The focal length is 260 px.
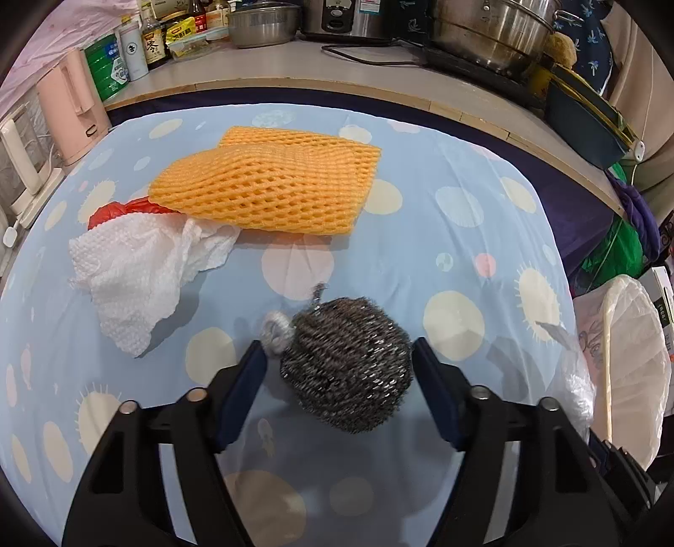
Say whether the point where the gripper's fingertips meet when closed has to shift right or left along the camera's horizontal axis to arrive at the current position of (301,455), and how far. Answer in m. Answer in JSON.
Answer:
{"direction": "left", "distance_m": 0.018}

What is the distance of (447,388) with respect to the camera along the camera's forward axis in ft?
0.25

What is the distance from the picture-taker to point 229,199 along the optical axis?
5.23 inches

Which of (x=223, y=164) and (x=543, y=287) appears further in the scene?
(x=543, y=287)

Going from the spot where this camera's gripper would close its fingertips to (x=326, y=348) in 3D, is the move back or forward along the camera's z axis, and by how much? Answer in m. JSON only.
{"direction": "back", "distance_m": 0.033}

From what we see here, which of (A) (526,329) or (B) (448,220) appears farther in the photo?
(B) (448,220)

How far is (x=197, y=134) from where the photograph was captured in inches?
9.28

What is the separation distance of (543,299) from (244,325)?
226 mm

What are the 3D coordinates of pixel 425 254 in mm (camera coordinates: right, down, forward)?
(60, -13, 171)

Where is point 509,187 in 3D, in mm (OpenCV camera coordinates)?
(191, -96, 232)

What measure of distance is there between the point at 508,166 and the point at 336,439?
0.34 m

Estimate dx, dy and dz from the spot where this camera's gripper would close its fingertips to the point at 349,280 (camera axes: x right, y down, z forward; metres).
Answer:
(0.007, -0.030, 0.028)

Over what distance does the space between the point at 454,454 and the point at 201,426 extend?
0.13 metres

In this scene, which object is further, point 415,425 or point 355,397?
point 415,425

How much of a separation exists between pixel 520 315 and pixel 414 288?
89 mm

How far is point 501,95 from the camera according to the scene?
353 millimetres

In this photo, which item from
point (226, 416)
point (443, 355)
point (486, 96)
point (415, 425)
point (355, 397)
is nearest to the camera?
point (226, 416)

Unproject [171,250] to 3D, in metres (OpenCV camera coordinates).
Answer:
(-0.101, -0.014, 0.134)

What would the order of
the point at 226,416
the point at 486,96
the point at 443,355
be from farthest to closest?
the point at 486,96
the point at 443,355
the point at 226,416

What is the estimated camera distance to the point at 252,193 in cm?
13.4

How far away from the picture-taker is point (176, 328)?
13.3cm

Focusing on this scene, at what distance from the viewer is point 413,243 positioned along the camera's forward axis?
174 mm

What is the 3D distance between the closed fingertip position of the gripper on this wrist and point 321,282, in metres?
0.04

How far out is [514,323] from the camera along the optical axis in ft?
0.50

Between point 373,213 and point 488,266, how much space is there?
96 mm

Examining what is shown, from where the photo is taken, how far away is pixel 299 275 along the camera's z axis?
0.516 feet
